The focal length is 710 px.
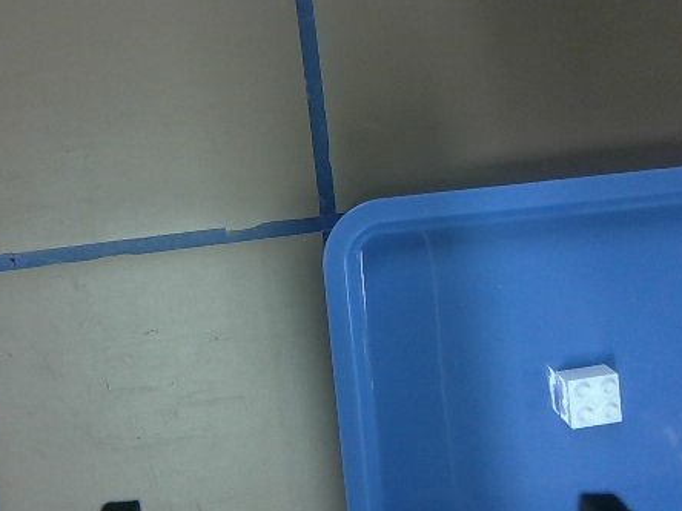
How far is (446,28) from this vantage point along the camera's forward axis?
42.7 centimetres

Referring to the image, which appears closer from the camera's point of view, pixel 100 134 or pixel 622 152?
pixel 100 134

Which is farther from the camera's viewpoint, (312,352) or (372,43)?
(312,352)

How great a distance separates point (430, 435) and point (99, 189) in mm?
261

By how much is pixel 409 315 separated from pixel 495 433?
98mm

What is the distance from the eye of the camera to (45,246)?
0.428 meters

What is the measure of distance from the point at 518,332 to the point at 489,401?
0.160 ft

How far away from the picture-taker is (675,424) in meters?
0.478

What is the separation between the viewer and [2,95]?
411mm

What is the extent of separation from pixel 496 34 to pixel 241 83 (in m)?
0.154

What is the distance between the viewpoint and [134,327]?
17.33 inches

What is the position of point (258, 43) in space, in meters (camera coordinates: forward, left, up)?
(0.419, 0.049, 0.125)

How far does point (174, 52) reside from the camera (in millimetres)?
416

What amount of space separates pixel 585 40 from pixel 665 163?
0.299ft

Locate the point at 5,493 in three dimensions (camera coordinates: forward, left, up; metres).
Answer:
(0.451, 0.218, -0.155)

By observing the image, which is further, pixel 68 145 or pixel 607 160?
pixel 607 160

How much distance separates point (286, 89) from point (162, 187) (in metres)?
0.096

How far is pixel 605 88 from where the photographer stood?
1.446ft

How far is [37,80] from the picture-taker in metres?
0.412

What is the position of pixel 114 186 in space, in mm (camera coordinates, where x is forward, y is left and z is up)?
(425, 137, 42)

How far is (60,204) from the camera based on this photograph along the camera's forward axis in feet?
1.392
